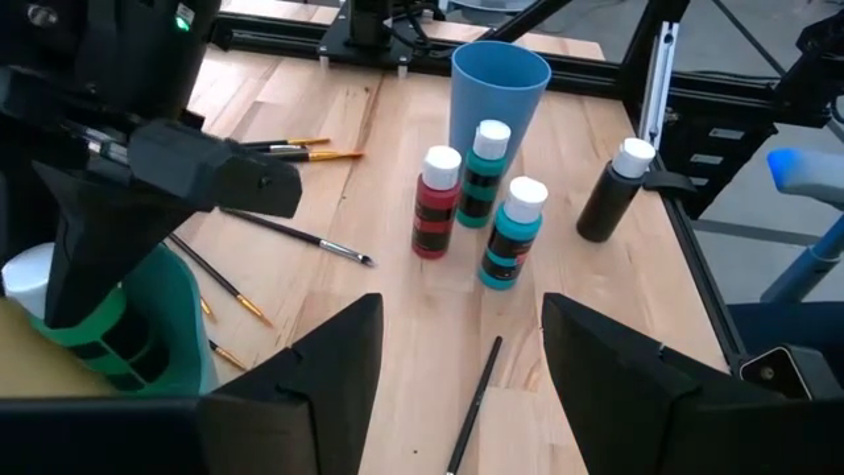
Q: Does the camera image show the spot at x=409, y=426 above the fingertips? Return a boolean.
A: False
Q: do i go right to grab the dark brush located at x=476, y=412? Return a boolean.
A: True
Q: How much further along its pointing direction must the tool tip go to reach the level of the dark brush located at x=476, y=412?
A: 13.5 cm
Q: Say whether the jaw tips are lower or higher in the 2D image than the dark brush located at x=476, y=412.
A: Higher
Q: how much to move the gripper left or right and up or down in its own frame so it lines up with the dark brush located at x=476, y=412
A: Right by 2.4 cm; down by 15.2 cm
